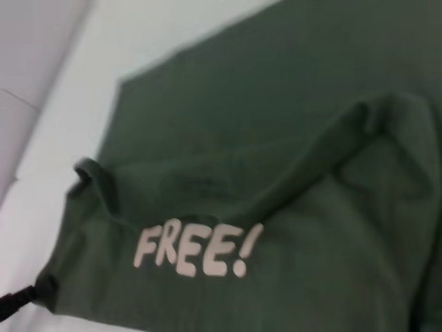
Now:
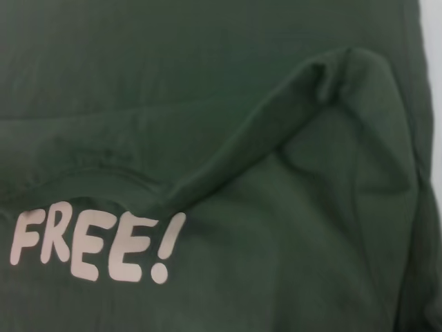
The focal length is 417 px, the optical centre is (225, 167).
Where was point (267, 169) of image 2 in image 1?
[326, 186]
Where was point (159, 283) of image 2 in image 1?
[239, 276]
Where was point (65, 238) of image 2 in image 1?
[174, 245]
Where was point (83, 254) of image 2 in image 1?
[186, 256]
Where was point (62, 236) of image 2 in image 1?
[172, 244]
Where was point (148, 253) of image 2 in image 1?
[232, 254]
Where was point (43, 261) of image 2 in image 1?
[157, 263]
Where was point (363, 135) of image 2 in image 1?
[402, 157]
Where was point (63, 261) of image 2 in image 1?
[171, 262]
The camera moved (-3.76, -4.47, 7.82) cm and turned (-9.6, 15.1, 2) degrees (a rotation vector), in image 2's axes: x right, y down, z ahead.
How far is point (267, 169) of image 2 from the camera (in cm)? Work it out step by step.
In image 1: (326, 186)
Lens distortion: small
Without the rotation = (326, 186) rotated by (9.6, -15.1, -2) degrees = (214, 114)
Disparity in y = 114 - 169 = -55 px
Pixels from centre = 114 - 167 = -53 px
Depth = (focal length * move down - pixels from centre * move ahead) / disparity = (417 * (-4.47) - (-53) * 7.82) / (-55) = (-1863.99 - (-414.46)) / (-55) = -1449.53 / (-55) = 26.4 cm
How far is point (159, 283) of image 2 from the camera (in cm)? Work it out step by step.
In image 1: (239, 276)
Lens distortion: small
Without the rotation = (239, 276) rotated by (9.6, -15.1, -2) degrees = (131, 207)
Disparity in y = 207 - 283 = -76 px
Pixels from centre = 207 - 167 = 40 px
Depth = (focal length * move down - pixels from centre * move ahead) / disparity = (417 * (-4.47) - 40 * 7.82) / (-76) = (-1863.99 - 312.8) / (-76) = -2176.79 / (-76) = 28.6 cm
